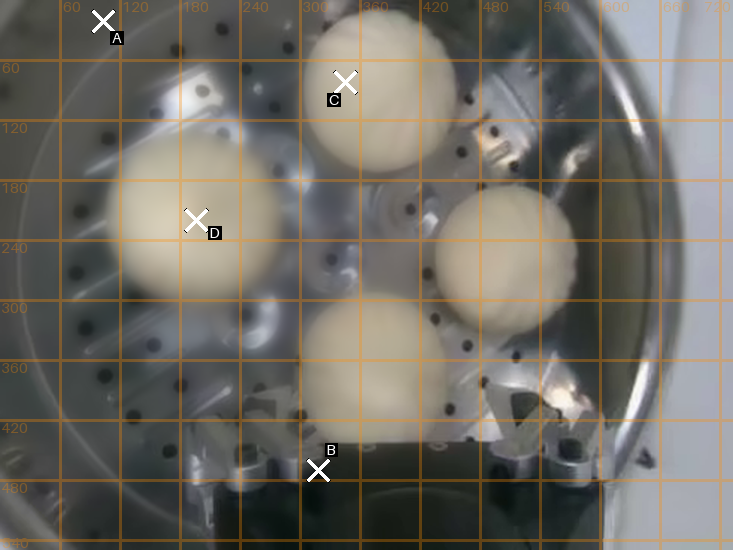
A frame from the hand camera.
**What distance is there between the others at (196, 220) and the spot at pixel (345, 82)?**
8.7cm

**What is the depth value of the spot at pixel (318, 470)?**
14.9cm

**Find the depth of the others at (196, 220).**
19.6cm

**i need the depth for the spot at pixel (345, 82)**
21.4cm

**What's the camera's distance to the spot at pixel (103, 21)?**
21.5cm

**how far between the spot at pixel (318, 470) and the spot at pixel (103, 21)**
20.8cm

